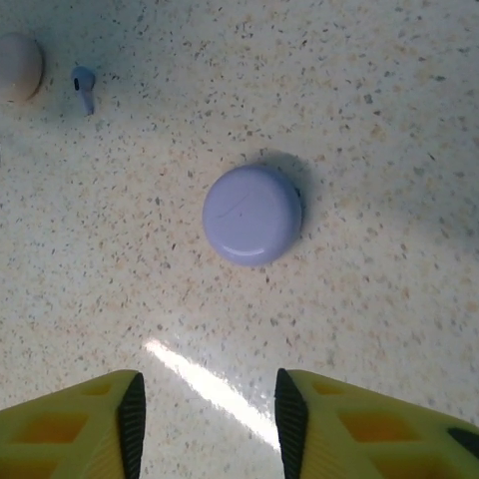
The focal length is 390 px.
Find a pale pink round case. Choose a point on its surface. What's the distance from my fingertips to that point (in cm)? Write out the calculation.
Where the fingertips would meet: at (209, 388), depth ≈ 9.3 cm
Pale pink round case: at (14, 66), depth ≈ 27.8 cm
Ahead = object depth − fingertip depth = 27.8 − 9.3 = 18.5 cm
Right of the fingertips ≈ -13.8 cm
Down from the fingertips ≈ -16.2 cm
Distance = √(ahead² + right² + down²) = √(18.5² + (-13.8)² + (-16.2)²) = 28.2 cm
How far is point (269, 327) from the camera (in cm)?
19.6
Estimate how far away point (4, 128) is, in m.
0.312
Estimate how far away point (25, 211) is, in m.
0.296
